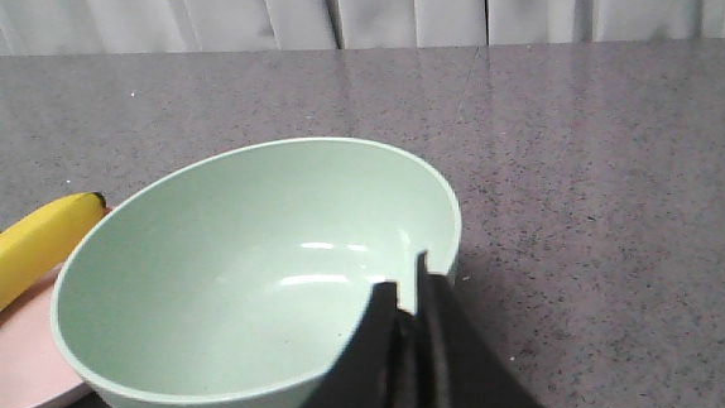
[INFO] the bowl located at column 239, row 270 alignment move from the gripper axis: 0.107 metres left, 0.137 metres down
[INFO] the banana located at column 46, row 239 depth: 0.440 metres
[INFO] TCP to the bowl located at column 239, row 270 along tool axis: 0.247 metres
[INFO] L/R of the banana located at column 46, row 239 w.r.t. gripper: left
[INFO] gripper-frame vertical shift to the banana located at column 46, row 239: 0.138 metres down
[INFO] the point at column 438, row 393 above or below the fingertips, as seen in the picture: below
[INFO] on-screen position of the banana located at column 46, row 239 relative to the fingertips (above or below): above
